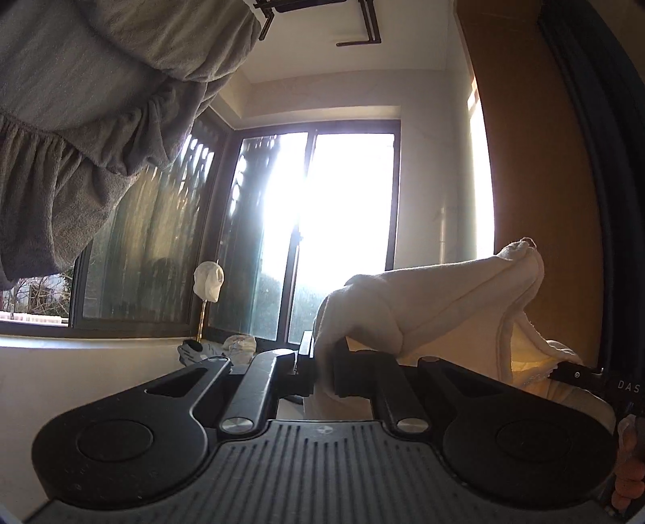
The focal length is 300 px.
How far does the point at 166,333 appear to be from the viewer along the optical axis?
130.2 centimetres

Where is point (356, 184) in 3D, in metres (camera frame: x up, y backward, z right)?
(0.399, -1.470, 0.165)

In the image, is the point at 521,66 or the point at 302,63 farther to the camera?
the point at 302,63

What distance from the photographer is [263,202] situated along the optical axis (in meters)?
1.629

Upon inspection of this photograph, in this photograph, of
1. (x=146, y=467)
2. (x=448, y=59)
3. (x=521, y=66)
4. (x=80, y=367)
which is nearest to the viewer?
(x=146, y=467)

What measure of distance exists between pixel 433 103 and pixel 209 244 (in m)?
1.399

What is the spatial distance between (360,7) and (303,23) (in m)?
0.296

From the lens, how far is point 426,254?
1181 mm

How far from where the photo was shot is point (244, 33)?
808mm

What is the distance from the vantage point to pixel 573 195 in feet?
1.756

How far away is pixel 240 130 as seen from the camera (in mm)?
1686

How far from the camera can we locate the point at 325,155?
1549 millimetres

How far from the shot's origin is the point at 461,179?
1042mm

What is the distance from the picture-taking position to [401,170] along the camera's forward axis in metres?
1.267

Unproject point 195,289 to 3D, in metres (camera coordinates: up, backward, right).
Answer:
(-0.117, -1.348, -0.612)

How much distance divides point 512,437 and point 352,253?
1.387 m

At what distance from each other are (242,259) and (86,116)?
1.203 m

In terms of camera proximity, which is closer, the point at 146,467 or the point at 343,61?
the point at 146,467

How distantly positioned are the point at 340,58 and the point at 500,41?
3.067ft

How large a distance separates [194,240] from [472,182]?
1380 mm

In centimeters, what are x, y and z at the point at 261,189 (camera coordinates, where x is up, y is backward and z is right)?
(42.4, -164.7, -35.3)

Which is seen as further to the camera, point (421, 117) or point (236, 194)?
point (236, 194)

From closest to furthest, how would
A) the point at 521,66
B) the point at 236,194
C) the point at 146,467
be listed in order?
1. the point at 146,467
2. the point at 521,66
3. the point at 236,194
